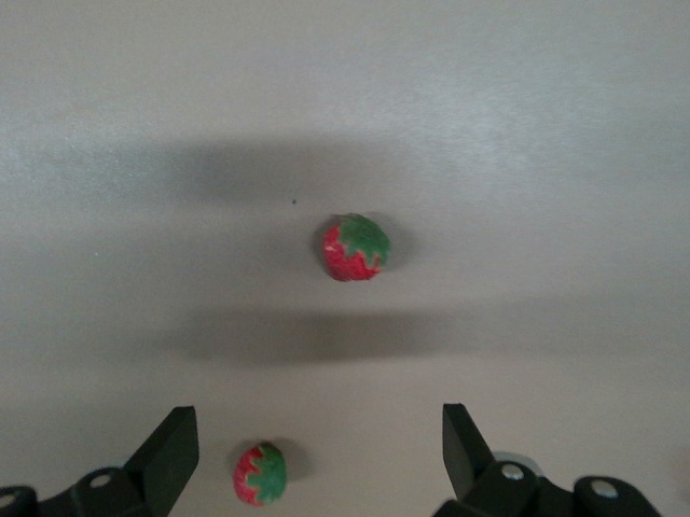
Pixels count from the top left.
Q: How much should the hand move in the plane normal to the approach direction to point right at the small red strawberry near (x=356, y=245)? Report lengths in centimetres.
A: Go 1.5 cm right and 6.2 cm up.
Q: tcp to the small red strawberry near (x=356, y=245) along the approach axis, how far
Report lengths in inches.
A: Close to 1.7 in.
